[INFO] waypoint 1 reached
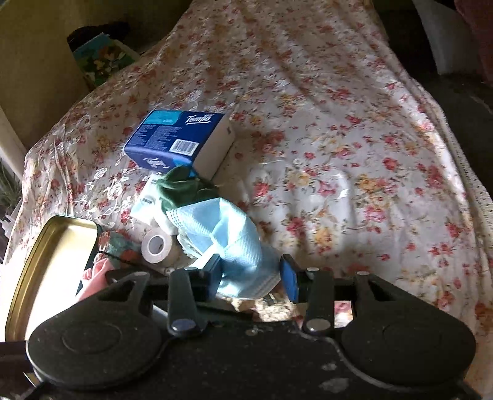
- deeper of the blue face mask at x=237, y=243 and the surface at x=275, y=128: The surface at x=275, y=128.
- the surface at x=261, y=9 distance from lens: 60 cm.
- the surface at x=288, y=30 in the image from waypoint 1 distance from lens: 55 cm.
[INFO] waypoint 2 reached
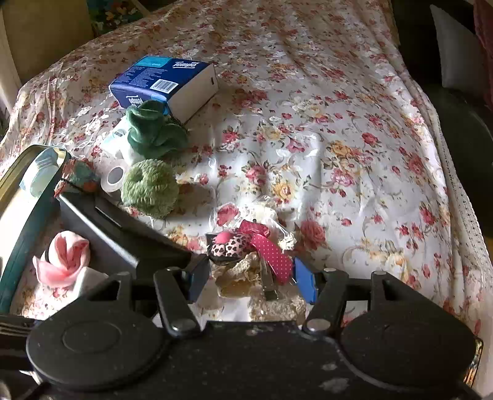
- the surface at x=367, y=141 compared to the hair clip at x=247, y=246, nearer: The hair clip at x=247, y=246.
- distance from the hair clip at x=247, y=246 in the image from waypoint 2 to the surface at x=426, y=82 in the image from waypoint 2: 75 cm.
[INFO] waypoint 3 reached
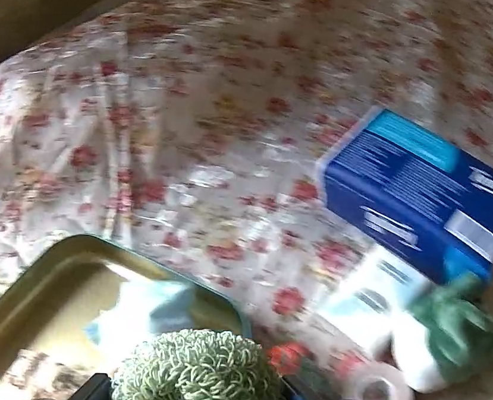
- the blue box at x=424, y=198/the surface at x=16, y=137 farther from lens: The surface at x=16, y=137.
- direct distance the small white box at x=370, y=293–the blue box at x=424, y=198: 8 cm.
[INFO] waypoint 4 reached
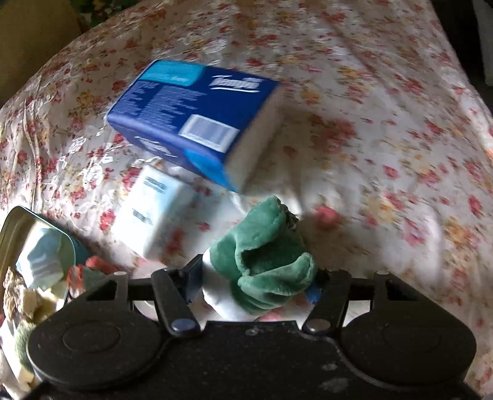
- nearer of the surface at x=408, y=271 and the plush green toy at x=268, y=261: The plush green toy at x=268, y=261.
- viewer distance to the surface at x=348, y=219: 18 cm.
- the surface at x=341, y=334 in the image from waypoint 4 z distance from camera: 5 cm.
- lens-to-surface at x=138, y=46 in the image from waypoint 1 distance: 85 cm.
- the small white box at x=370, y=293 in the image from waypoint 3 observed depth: 30 cm.
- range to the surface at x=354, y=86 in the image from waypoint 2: 36 cm.
